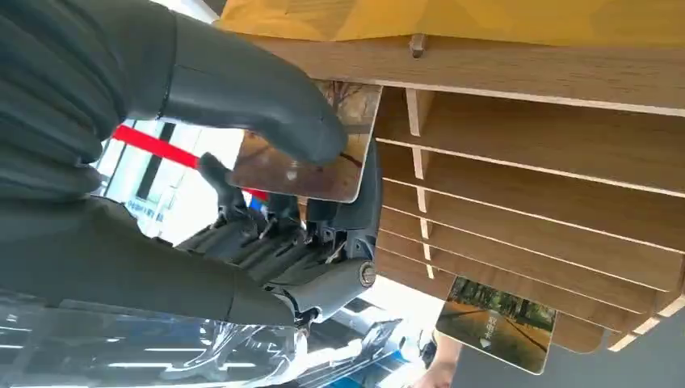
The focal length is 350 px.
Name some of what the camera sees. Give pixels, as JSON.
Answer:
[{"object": "slotted box", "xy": [565, 153]}, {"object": "glossy picture card", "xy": [323, 182]}]

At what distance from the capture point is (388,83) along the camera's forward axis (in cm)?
11.8

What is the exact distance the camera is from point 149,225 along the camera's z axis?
3132mm
